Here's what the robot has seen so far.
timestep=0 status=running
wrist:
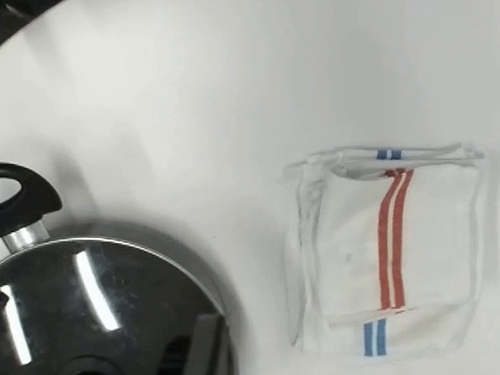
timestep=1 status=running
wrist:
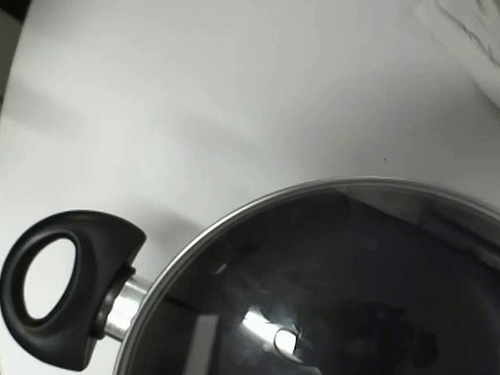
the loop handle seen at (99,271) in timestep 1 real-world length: 3.1 inches
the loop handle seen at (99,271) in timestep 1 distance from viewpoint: 12.0 inches
